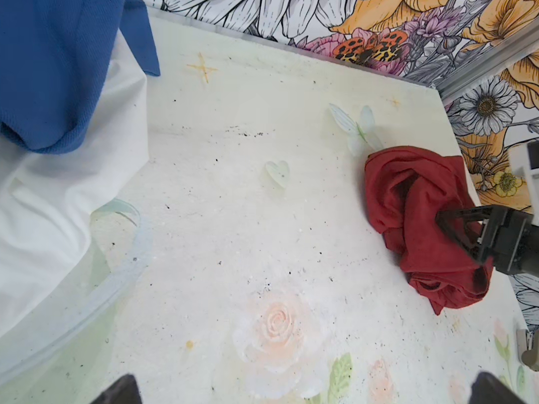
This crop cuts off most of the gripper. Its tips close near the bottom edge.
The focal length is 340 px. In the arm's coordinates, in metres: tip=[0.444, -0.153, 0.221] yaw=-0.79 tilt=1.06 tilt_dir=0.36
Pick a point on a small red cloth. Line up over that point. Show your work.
Small red cloth: at (414, 181)
Spot straight below the gripper: (135, 390)
Gap right in the image ≈ 0.293 m
Gap up in the image ≈ 0.235 m
Image right, in the arm's axes = (cos(yaw), sin(yaw)) = (cos(-0.79), sin(-0.79)) = (0.704, -0.710)
Image up, in the arm's axes = (-sin(yaw), cos(yaw)) = (0.710, 0.704)
Move = gap right × image right + gap up × image up = 0.293 × (0.704, -0.710) + 0.235 × (0.710, 0.704) = (0.373, -0.043) m
New position = tip + move = (0.444, -0.153) + (0.373, -0.043) = (0.817, -0.196) m
Distance to move = √(0.373² + (-0.043)²) = 0.375 m
Lined up before moving (within 0.02 m)? 0.375 ≥ 0.02, so no
